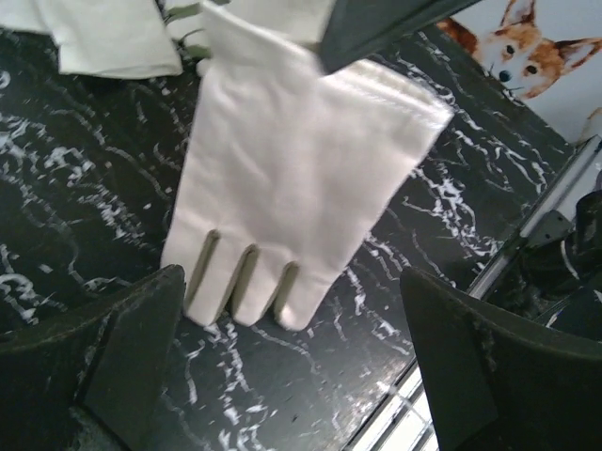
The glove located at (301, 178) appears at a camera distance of 21.1cm.
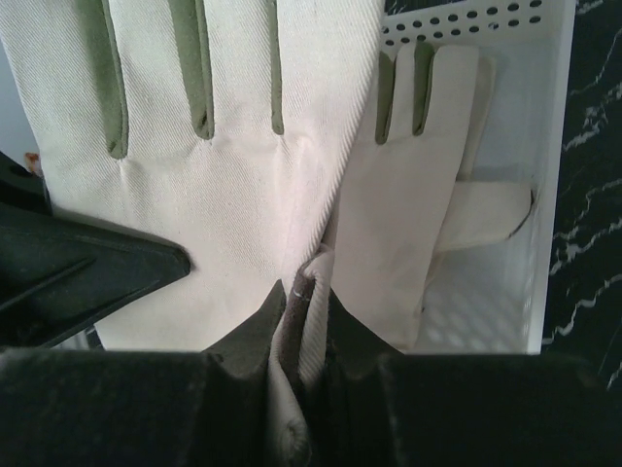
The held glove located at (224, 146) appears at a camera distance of 13.5cm.
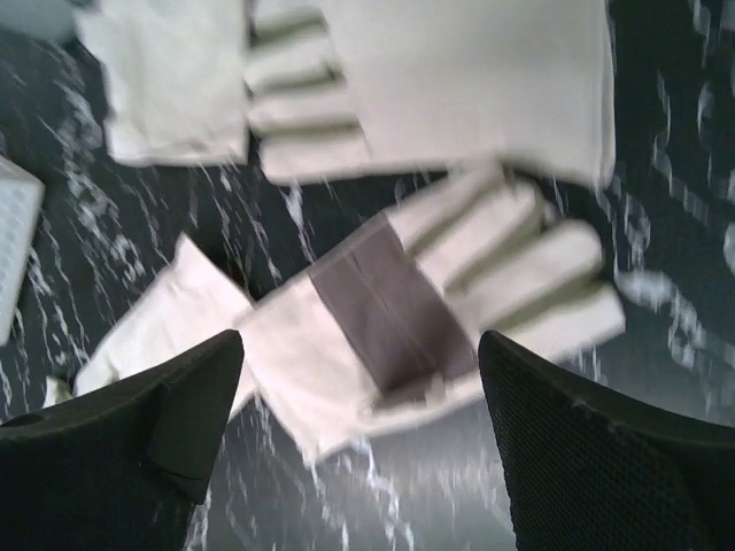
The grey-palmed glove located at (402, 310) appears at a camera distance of 31.7cm.
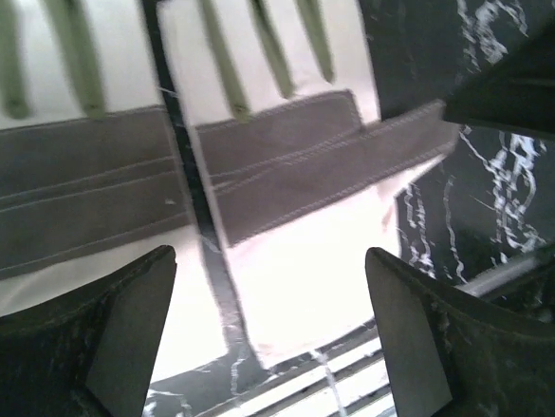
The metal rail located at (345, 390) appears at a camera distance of 27.8cm.
